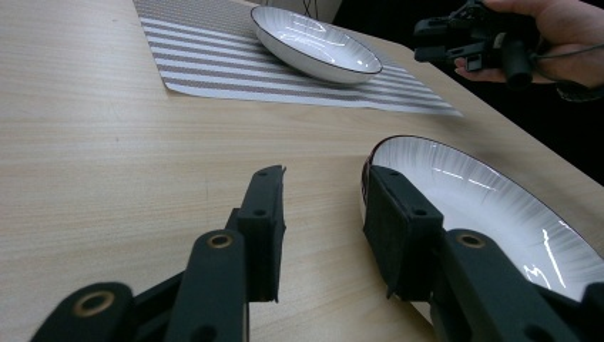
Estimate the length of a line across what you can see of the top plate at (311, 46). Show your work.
True size ≈ 16.1 cm
Edges: (252, 16), (372, 76)
Apparent size = √((372 − 252)² + (76 − 16)²) = 134 px
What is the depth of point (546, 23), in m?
0.330
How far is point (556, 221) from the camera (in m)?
0.233
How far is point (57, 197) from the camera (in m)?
0.143
